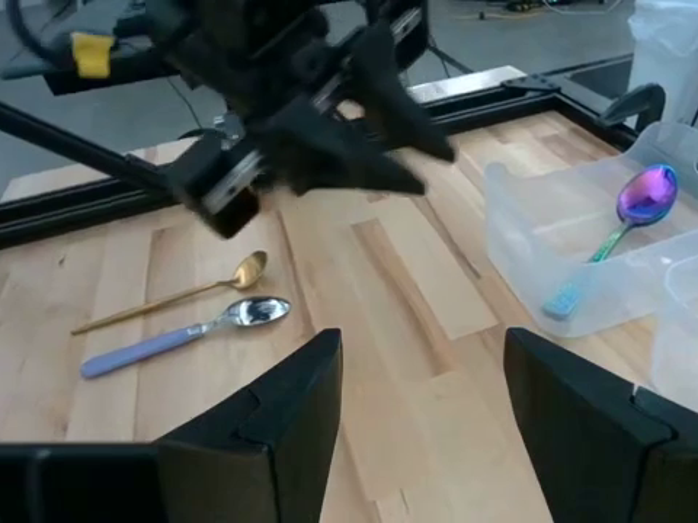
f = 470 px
L/R of the iridescent spoon at [646, 196] w.r.t. gripper = right
remaining stroke from the jaw tips to the lavender handle at [114, 361] = 0.22 meters
end effector centering move for the lavender handle at [114, 361] = left by 0.22 meters, down by 0.14 meters
the teal handle at [559, 307] left/right of gripper = right
forward gap from the gripper tips along the gripper's axis to the teal handle at [559, 307] = 0.20 meters
